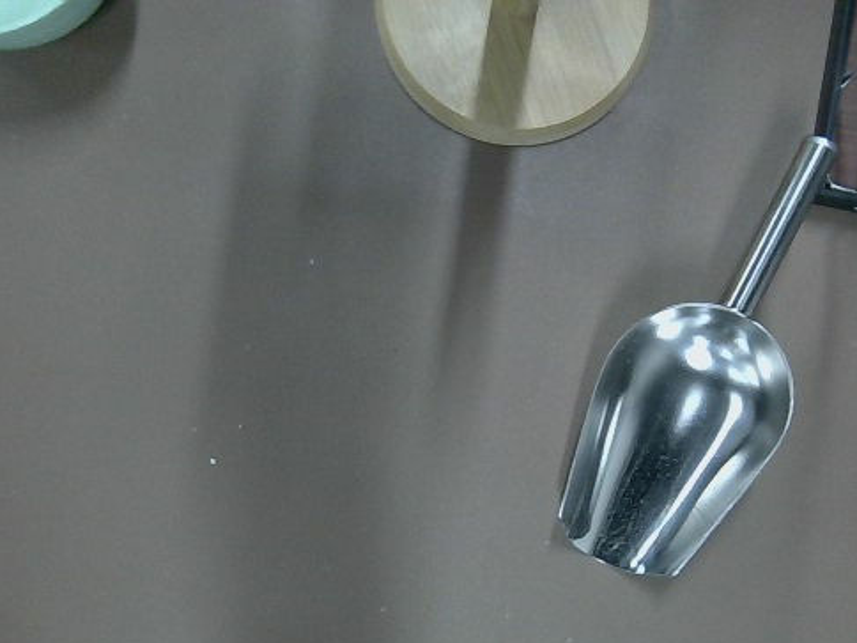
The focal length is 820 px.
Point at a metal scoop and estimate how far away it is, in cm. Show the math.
Position in the image: (691, 402)
Opposite edges: (659, 312), (791, 408)
Apparent span = sqrt((791 - 659)^2 + (408 - 312)^2) = 163 px
Actual span: about 8.5 cm
Depth = focal length * actual span / apparent span = 820 * 8.5 / 163 = 42.8 cm
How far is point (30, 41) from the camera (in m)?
0.418
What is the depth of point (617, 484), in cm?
42.5
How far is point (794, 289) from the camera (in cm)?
45.4
